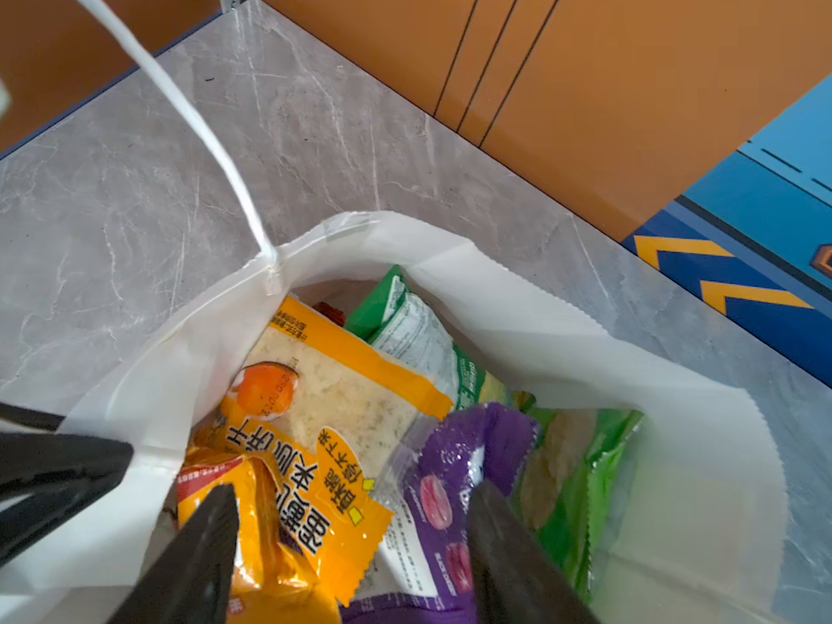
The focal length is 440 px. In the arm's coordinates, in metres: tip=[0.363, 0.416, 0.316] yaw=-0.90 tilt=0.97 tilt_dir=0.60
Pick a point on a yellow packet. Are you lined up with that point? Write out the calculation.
Yellow packet: at (336, 398)
Spot straight below the gripper: (327, 507)
Error right in the image ~ 0.003 m
Error up in the image ~ 0.037 m
Image right, in the arm's axes = (cos(yaw), sin(yaw)) = (cos(-0.90), sin(-0.90)) = (0.622, -0.783)
Image up, in the arm's axes = (-sin(yaw), cos(yaw)) = (0.783, 0.622)
Move = error right * image right + error up * image up = 0.003 * (0.622, -0.783) + 0.037 * (0.783, 0.622) = (0.031, 0.021) m
New position = tip + move = (0.363, 0.416) + (0.031, 0.021) = (0.394, 0.437) m
Distance to move = sqrt(0.031**2 + 0.021**2) = 0.037 m
Lined up (within 0.02 m)? 0.037 >= 0.02, so no
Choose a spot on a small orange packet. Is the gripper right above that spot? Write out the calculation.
Small orange packet: at (270, 551)
Spot straight below the gripper: (327, 507)
Error right in the image ~ -0.021 m
Error up in the image ~ -0.013 m
Image right, in the arm's axes = (cos(yaw), sin(yaw)) = (cos(-0.90), sin(-0.90)) = (0.622, -0.783)
Image up, in the arm's axes = (-sin(yaw), cos(yaw)) = (0.783, 0.622)
Move = error right * image right + error up * image up = -0.021 * (0.622, -0.783) + (-0.013) * (0.783, 0.622) = (-0.023, 0.008) m
New position = tip + move = (0.363, 0.416) + (-0.023, 0.008) = (0.340, 0.424) m
Distance to move = sqrt((-0.023)**2 + 0.008**2) = 0.024 m
Lined up (within 0.02 m)? 0.024 >= 0.02, so no
